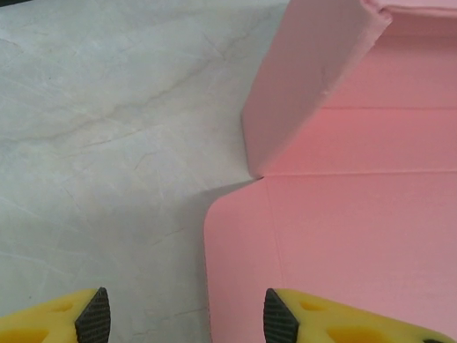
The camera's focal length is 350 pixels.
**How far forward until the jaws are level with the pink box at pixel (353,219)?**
Approx. 0.071 meters.

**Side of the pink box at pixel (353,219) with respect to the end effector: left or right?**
Right.

